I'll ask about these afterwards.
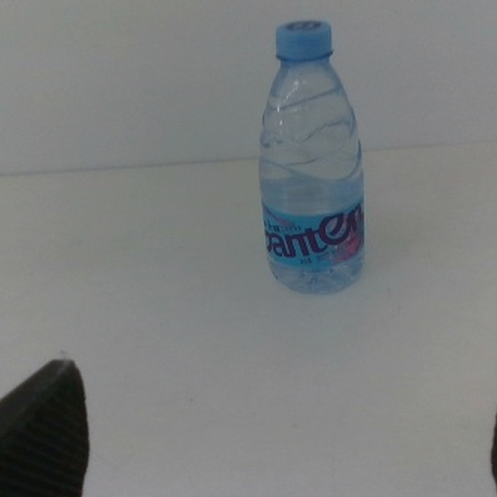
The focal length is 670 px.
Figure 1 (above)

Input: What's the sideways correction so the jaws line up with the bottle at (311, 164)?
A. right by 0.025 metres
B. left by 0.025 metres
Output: A. right by 0.025 metres
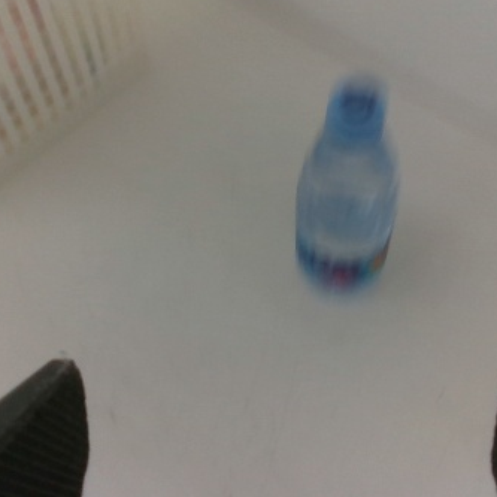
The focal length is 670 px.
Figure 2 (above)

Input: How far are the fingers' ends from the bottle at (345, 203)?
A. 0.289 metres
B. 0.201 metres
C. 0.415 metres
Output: A. 0.289 metres
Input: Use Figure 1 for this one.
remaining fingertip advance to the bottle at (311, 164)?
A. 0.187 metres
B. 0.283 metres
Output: B. 0.283 metres
